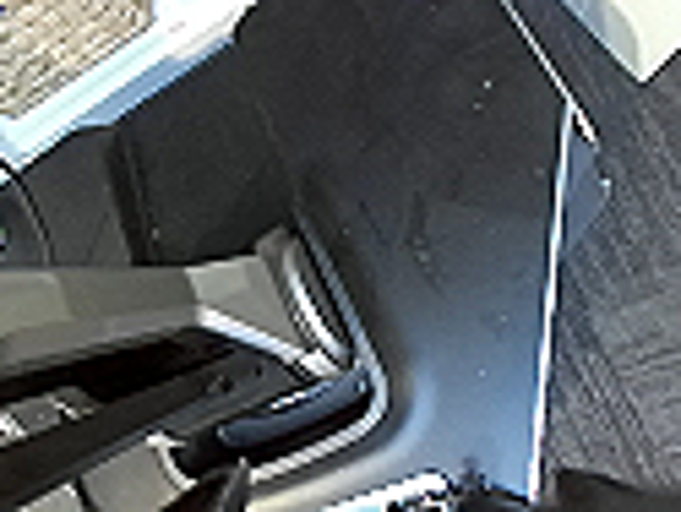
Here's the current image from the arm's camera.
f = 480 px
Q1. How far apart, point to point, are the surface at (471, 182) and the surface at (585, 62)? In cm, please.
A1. 38.8

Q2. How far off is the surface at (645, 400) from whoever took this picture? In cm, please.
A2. 61.0

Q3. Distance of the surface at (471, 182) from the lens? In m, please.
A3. 0.391

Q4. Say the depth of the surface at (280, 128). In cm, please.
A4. 45.2

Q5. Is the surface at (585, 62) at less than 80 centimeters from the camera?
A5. yes

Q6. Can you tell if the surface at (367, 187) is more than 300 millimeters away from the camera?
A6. yes

